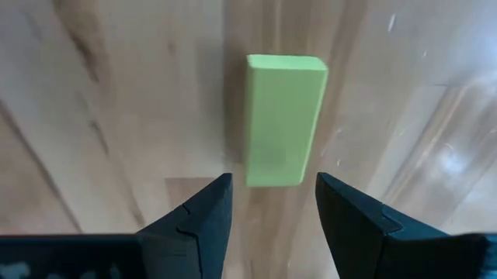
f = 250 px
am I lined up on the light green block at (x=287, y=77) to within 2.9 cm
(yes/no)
no

